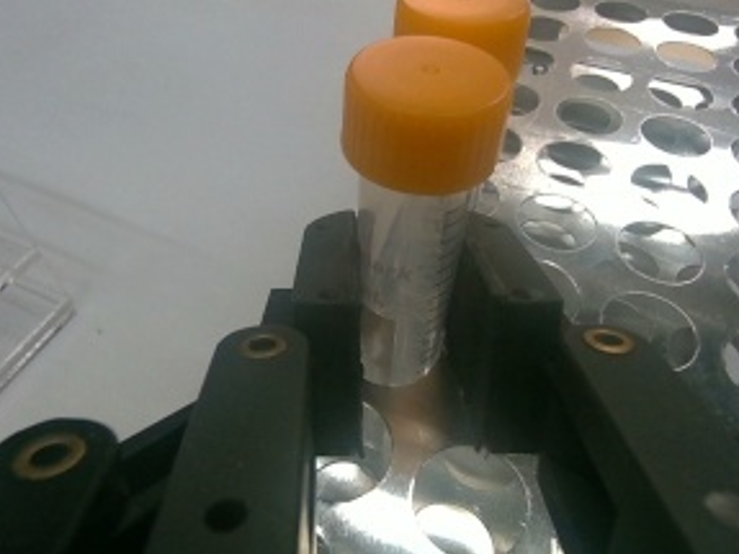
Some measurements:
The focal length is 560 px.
The spot at pixel (x=529, y=529) is how far from the camera, in centimeters?
7.7 centimetres
Roughly how far is the spot at pixel (x=529, y=529) from the spot at pixel (x=248, y=289) in the actual scene, in centimeters?
15.4 centimetres
If I'm looking through this camera, how far away is the spot at pixel (x=248, y=289), in centimeters?
21.3 centimetres
Depth of the spot at pixel (x=55, y=271) from the viewer, in centimeters?
21.6 centimetres
The spot at pixel (x=549, y=191) is how far from the camera, in centimeters?
14.1 centimetres
How far does the spot at pixel (x=634, y=73) lie from the point of view of this shot, in centimeters?
17.7 centimetres
Tell me how far into the scene the spot at pixel (x=379, y=302) sits, measured from the camera. Answer in centimeters.
8.2 centimetres
